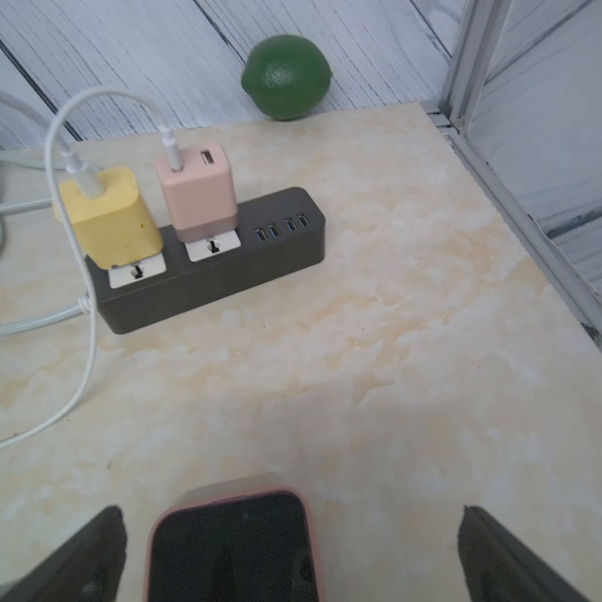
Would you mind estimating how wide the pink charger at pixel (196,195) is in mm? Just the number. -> 39
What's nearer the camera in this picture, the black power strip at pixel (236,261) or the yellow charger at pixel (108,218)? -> yellow charger
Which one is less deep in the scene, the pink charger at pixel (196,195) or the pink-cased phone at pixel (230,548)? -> pink-cased phone
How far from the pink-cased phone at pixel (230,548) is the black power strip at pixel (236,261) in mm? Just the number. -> 140
